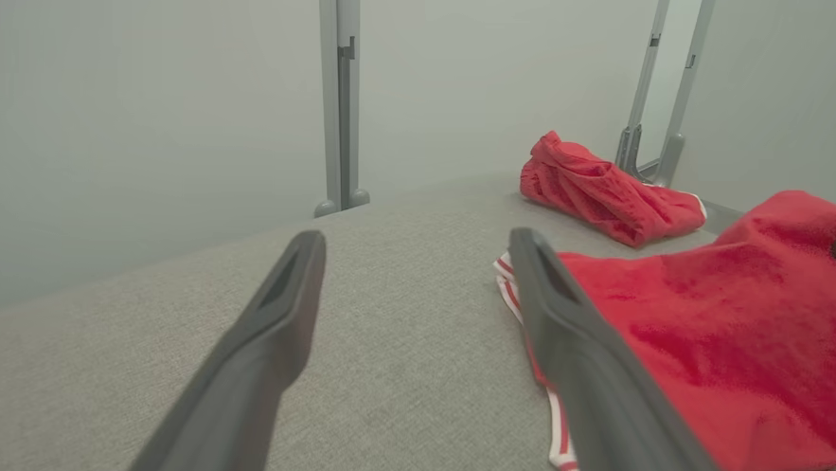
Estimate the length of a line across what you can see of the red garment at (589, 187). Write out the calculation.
Real span ~ 16.9 cm
Edge pixels: (529, 160), (688, 233)
Span in the image = sqrt((688 - 529)**2 + (233 - 160)**2) = 175 px
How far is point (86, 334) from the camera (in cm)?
28.1
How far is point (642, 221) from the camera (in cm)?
40.6
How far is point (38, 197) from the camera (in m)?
0.522
